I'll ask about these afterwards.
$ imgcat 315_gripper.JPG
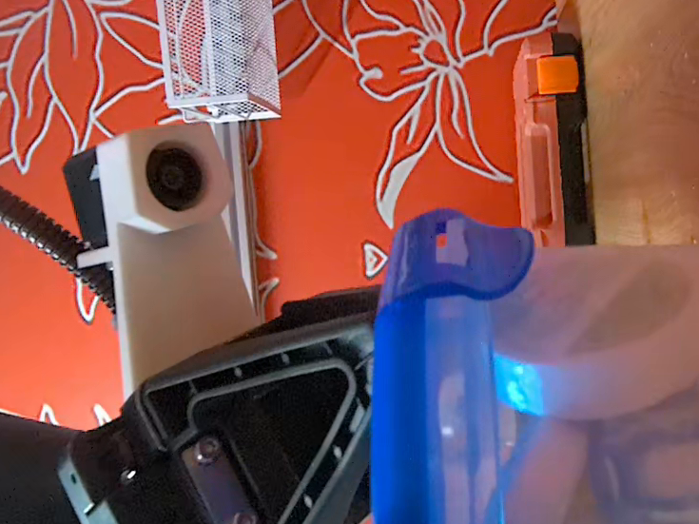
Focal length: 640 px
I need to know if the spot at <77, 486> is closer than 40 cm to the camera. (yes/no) yes
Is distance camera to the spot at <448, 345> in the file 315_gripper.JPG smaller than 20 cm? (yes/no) yes
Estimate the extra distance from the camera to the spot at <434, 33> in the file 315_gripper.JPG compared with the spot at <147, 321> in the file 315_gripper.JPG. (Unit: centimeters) That's about 59.0 cm.
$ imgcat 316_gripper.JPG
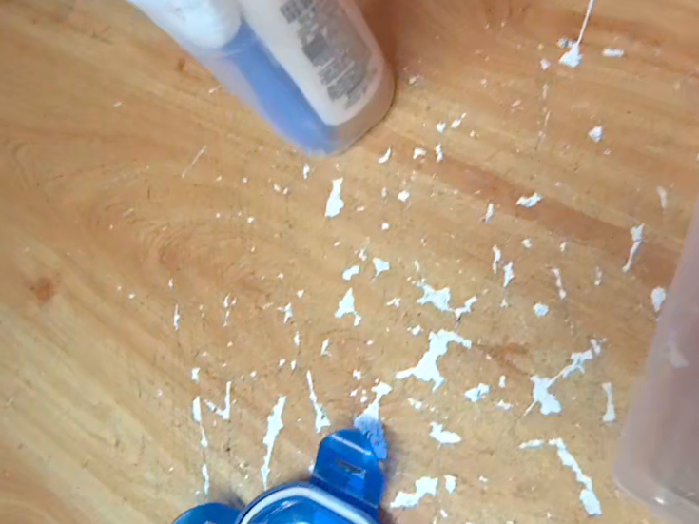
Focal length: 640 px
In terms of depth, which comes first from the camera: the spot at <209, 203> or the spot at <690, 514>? It looks like the spot at <690, 514> is nearer.
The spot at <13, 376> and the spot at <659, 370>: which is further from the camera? It would be the spot at <13, 376>.
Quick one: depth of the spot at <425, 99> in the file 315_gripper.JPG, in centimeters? 81.3 cm, roughly.
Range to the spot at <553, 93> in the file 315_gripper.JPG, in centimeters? About 59.9 cm from the camera.
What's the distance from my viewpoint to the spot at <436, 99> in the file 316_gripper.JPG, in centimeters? The camera is 33.0 cm from the spot at <436, 99> in the file 316_gripper.JPG.
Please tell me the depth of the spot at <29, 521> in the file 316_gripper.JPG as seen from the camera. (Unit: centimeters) 35.4 cm from the camera.
